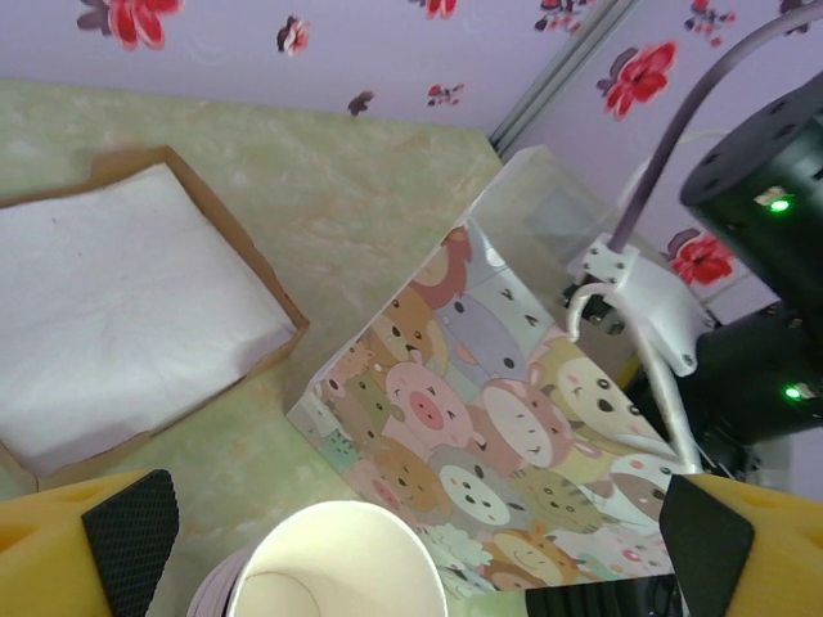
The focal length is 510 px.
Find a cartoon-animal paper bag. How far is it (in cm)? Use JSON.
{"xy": [461, 414], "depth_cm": 28.4}
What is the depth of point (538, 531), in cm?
29.7
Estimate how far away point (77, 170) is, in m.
0.44
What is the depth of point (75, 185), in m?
0.41
